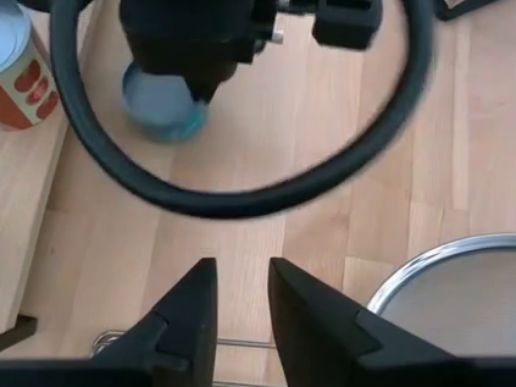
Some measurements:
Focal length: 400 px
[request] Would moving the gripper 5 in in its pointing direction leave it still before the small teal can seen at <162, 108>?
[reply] yes
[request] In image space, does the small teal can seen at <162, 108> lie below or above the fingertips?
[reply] above
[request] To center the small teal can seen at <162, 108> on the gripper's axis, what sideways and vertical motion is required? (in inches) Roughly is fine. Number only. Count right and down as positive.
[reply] [-2, -1]
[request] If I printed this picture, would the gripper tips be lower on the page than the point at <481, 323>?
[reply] no
